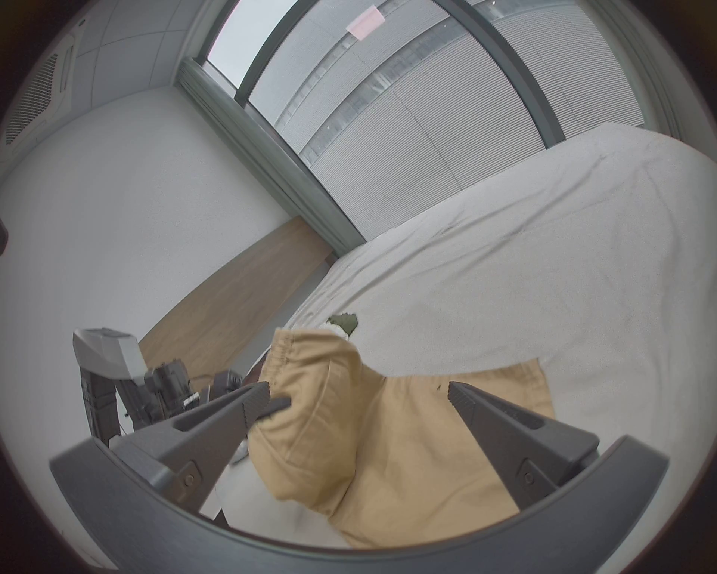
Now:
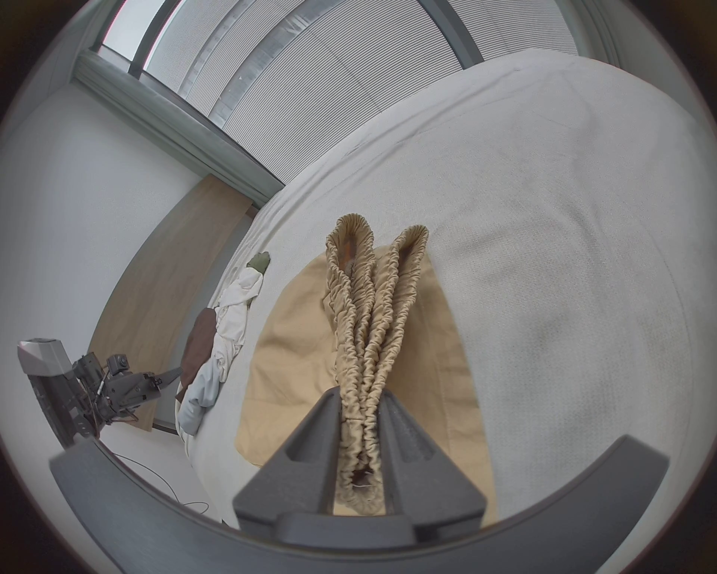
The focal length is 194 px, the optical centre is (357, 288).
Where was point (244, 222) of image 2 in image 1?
[322, 268]
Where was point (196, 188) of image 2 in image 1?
[285, 226]
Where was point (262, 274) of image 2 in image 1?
[348, 335]
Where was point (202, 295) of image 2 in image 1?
[270, 327]
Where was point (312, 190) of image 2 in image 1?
[406, 261]
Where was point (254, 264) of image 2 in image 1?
[341, 323]
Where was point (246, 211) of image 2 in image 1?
[326, 257]
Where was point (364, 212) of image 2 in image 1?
[475, 312]
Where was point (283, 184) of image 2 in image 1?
[365, 240]
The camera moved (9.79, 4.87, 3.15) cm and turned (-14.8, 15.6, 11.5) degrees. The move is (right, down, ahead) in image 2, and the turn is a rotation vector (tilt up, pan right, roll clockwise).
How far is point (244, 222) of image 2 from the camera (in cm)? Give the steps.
Match in image 1: (322, 268)
Lens distortion: too large to triangulate
Depth by eye ≈ 120.0 cm
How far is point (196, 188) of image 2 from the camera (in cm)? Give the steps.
Match in image 1: (285, 226)
Lens distortion: too large to triangulate
Depth by eye ≈ 92.9 cm
